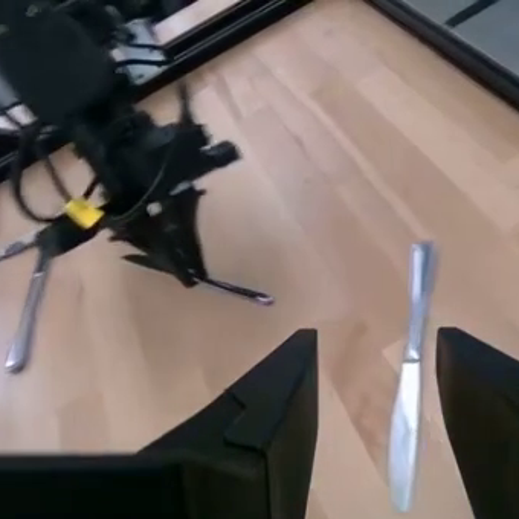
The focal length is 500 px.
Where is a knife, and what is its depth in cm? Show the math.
Position in the image: (409, 367)
Endpoints: (398, 510), (421, 241)
Size in pixels = sqrt((421 - 398)**2 + (510 - 241)**2) = 270 px
Physical size ~ 21.4 cm
Distance = focal length * physical size / size in pixels = 500 * 21.4 / 270 = 39.6 cm
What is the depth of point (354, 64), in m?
0.608
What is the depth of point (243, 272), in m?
0.479
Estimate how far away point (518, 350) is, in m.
0.361
